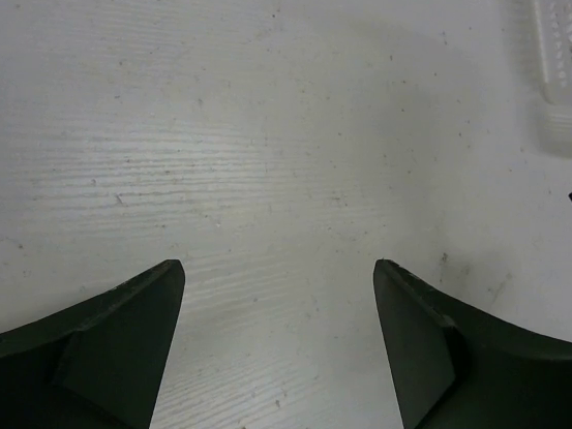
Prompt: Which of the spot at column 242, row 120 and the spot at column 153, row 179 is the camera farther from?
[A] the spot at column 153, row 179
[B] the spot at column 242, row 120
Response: B

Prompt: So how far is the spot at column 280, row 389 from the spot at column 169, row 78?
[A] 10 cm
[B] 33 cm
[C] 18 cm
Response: C

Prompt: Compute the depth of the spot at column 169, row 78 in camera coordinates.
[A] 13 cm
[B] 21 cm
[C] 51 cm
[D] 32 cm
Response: B

